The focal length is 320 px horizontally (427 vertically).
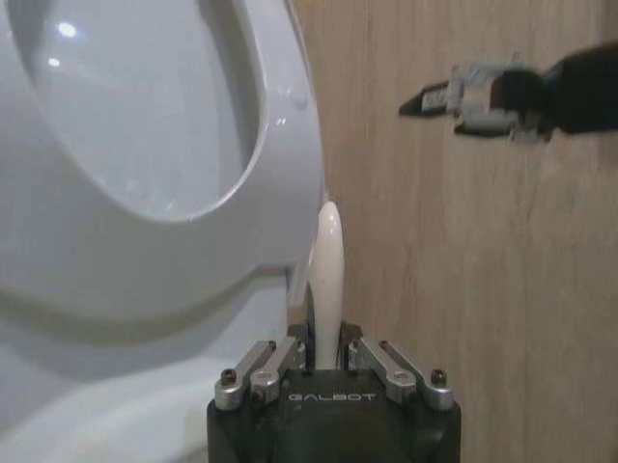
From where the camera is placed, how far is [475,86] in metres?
0.271

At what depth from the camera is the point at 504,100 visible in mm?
268

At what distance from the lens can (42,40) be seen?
0.809 ft

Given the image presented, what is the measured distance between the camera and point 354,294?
825mm

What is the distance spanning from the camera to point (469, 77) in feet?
0.881
